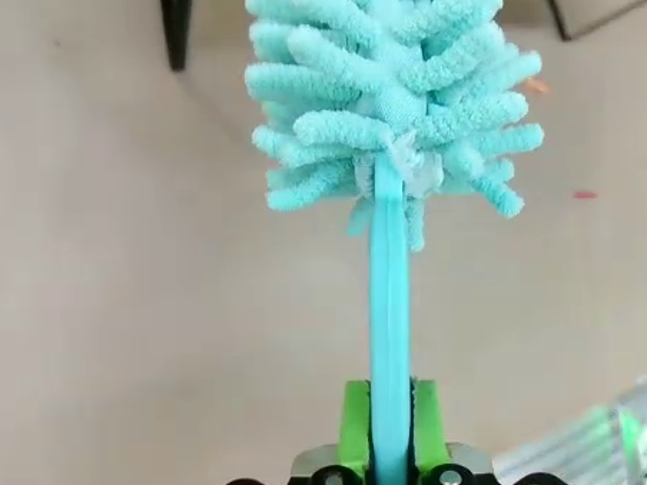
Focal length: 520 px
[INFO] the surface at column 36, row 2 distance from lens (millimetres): 346
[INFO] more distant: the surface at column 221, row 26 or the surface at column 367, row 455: surface at column 221, row 26
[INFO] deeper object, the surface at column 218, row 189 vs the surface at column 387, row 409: surface at column 218, row 189
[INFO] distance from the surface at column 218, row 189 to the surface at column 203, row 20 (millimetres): 141
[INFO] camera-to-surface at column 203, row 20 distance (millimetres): 387
